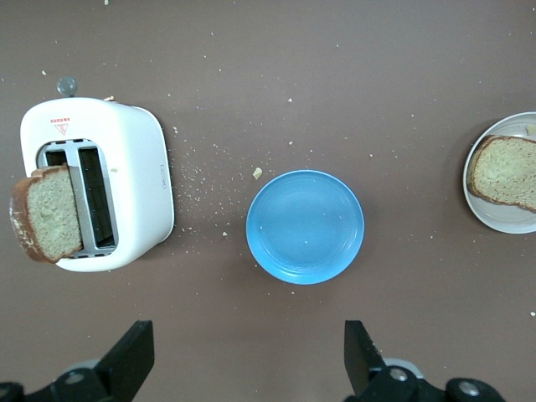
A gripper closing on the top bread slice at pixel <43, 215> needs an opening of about 75 mm.
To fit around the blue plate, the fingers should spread 197 mm.
